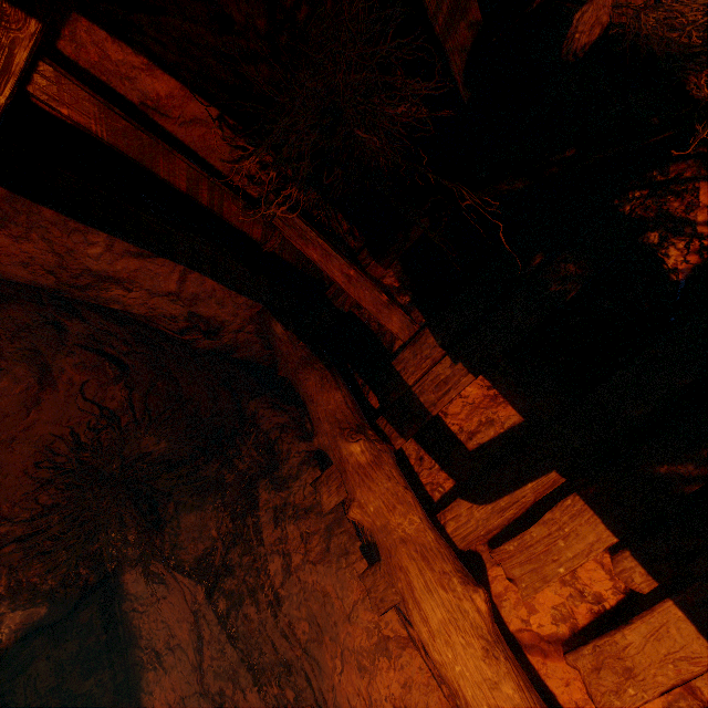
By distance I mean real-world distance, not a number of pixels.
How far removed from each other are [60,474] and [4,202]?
2.11m

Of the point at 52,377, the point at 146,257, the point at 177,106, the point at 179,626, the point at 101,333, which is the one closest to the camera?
the point at 177,106

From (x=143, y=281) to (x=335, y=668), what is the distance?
308 cm

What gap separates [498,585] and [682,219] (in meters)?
2.31

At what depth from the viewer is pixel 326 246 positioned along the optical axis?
2.38 m

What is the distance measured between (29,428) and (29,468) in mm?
366

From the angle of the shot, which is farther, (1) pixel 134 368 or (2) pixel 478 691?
(1) pixel 134 368

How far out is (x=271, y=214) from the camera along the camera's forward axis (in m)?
2.27

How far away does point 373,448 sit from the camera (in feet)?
7.19

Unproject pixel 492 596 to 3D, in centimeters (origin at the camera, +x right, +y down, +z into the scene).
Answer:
(76, 132, 193)

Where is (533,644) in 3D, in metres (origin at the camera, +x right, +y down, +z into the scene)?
(0.90, 1.45, 1.77)

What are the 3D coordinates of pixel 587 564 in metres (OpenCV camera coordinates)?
(1.20, 1.08, 1.82)

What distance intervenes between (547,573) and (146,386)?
3176 mm

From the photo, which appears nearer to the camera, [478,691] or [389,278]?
[478,691]

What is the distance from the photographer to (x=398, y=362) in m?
2.53

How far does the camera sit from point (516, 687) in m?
1.53

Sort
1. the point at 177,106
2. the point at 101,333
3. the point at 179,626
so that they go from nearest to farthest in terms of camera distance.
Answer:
1. the point at 177,106
2. the point at 101,333
3. the point at 179,626

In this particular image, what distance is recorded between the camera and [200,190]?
80.2 inches

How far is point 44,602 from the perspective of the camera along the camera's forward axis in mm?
3248

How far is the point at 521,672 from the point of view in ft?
5.29

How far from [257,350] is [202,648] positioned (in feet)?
9.20

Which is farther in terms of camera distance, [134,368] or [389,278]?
[134,368]

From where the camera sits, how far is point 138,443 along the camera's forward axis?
3.19 m
